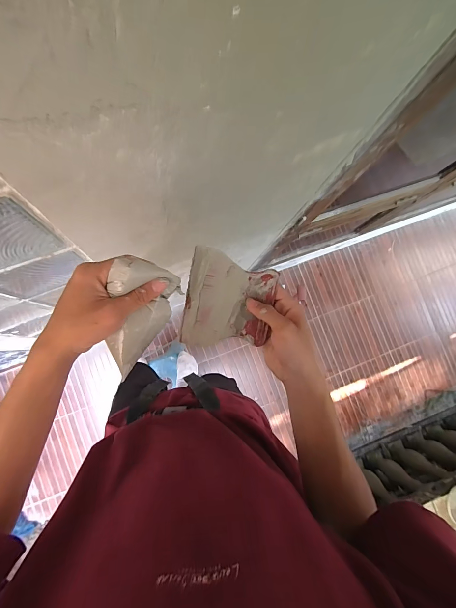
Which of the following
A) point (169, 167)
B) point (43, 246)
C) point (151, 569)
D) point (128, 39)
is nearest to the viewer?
point (151, 569)

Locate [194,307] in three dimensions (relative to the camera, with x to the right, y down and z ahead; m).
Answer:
(-0.042, 0.004, 0.364)

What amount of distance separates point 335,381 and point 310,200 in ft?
4.707

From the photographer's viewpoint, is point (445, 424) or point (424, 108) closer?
point (424, 108)

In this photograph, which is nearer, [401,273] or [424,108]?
[424,108]

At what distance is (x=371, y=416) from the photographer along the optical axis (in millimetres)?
1902

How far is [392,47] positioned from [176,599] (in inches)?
22.24

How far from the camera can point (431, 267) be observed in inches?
84.99

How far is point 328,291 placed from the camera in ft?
6.610

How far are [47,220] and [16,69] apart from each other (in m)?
0.229

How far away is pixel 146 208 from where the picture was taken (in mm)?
496

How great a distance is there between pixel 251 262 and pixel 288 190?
65.1 cm

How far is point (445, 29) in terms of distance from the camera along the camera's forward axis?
13.93 inches

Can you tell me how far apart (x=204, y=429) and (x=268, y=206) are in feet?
1.741

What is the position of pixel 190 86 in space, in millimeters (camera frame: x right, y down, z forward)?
(-37, -217, 293)

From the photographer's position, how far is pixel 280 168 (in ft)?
1.791

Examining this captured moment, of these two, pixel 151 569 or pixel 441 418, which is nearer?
pixel 151 569

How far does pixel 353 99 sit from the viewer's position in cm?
41.9

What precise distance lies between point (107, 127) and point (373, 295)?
2.096 meters

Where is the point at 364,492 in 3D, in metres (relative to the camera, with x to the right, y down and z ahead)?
(0.161, 0.223, 0.345)

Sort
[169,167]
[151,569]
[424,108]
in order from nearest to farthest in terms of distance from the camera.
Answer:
[151,569] < [169,167] < [424,108]

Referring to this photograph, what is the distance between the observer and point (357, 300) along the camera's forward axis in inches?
79.80

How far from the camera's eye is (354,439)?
1.853 metres
